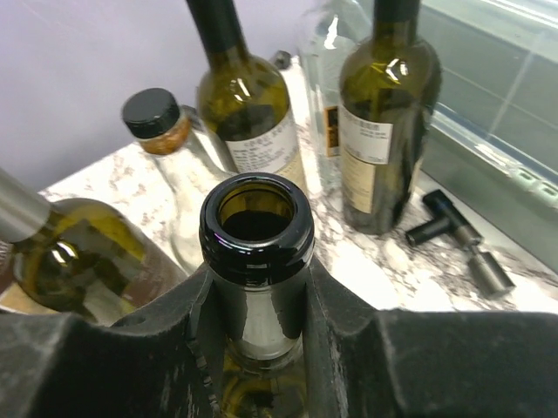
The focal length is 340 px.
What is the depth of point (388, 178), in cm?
29.4
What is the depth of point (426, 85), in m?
0.227
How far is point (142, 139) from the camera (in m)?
0.174
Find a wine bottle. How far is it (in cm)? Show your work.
Position in the image: (390, 82)
Opposite edges: (339, 117), (430, 117)
Size in pixels = 430 − 339 = 91 px
Actual size ≈ 6.6 cm
Distance from the camera = focal length × actual size / size in pixels = 340 × 6.6 / 91 = 24.7 cm
